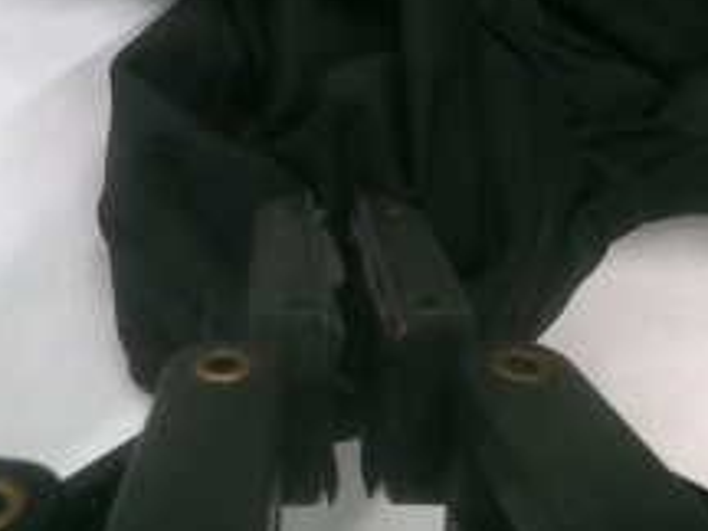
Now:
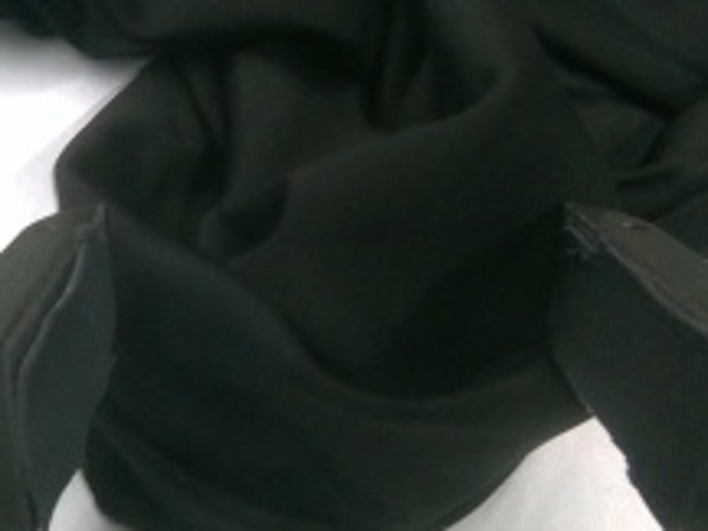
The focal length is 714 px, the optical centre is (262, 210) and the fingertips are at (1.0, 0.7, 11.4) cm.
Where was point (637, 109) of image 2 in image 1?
[642, 72]
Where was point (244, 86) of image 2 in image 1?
[284, 14]
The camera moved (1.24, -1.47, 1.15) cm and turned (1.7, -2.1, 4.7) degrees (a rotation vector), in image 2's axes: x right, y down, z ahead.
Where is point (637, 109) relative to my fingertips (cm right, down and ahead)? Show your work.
Match in image 1: (642, 72)
Lens distortion: small
Corrected for the turn = (642, 72) rotated by (-1.7, 2.1, -4.7) degrees = (662, 59)
Shift in y = 59 - 109 = -50 px
Pixels from centre = 59 - 210 = -151 px
Depth = (focal length · move down - pixels from centre · move ahead) / shift = (714 · (-1.47) - (-151) · 1.15) / (-50) = (-1049.58 - (-173.65)) / (-50) = -875.93 / (-50) = 17.5 cm
Right of the camera = (x - centre x) · depth / focal length = (637 - 262) · 17.5 / 714 = 9.2 cm
Down from the camera = (y - centre y) · depth / focal length = (109 - 210) · 17.5 / 714 = -2.5 cm
From the fingertips = (right, down, depth) - fingertips = (9.2, -2.5, 17.5) - (1.0, 0.7, 11.4) = (8.2, -3.2, 6.1) cm
Between the fingers? no
